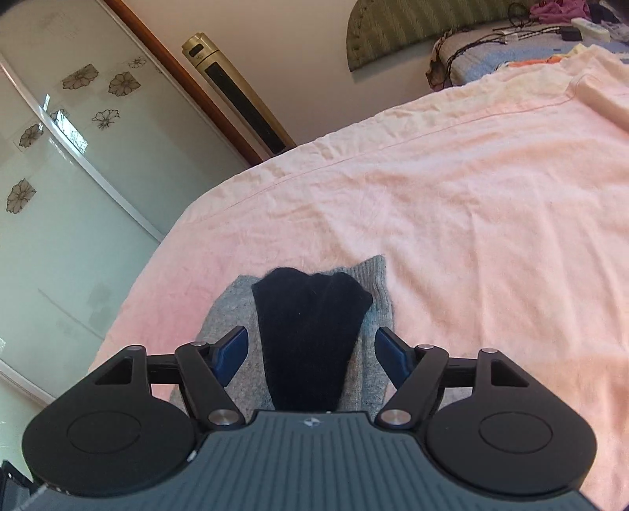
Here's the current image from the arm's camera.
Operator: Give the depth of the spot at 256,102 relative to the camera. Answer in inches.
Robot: 43.6 in.
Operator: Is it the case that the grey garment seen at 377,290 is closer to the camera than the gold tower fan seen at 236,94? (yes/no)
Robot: Yes
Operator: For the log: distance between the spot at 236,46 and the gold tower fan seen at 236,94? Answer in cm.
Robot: Around 29.6 cm.
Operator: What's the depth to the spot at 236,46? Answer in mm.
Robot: Maybe 1052 mm.
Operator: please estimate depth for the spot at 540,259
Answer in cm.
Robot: Roughly 15.8 cm.
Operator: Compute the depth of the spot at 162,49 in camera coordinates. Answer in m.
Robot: Roughly 1.073 m from the viewpoint.
